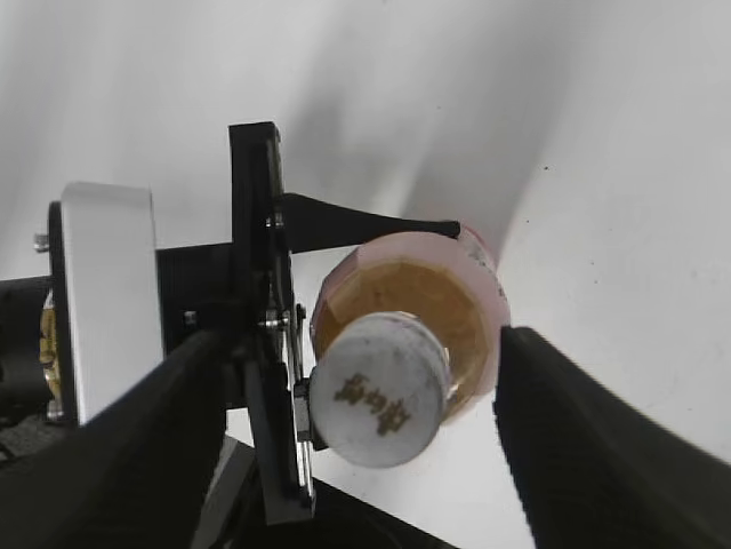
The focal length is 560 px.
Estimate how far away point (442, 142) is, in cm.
32.2
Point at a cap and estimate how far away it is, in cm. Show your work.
Location: (382, 390)
Edges: (337, 452), (427, 328)
Span in the image = √((427 − 337)² + (452 − 328)²) = 153 px
Actual span ≈ 3.2 cm
Distance from the camera = focal length × actual span / span in the image = 560 × 3.2 / 153 = 11.7 cm
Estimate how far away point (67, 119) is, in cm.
36.2
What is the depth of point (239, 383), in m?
0.205
